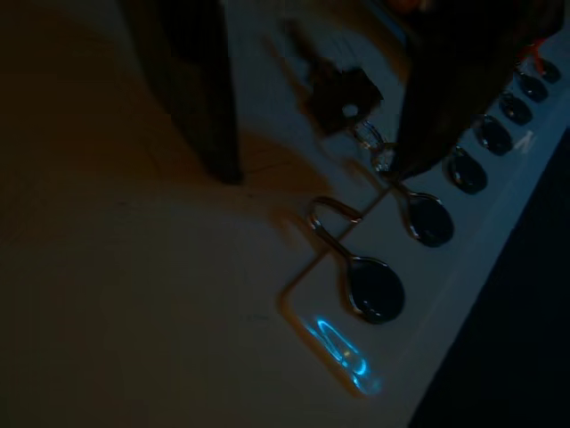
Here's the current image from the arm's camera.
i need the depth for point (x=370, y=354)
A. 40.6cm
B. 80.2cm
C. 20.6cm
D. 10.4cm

D

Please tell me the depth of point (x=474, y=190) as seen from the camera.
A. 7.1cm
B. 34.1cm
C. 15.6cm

C

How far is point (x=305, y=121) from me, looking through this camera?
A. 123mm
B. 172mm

A

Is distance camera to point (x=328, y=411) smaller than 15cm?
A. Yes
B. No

A

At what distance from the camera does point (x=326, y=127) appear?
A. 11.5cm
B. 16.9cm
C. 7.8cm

A

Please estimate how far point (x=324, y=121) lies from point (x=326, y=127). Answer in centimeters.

0.3cm

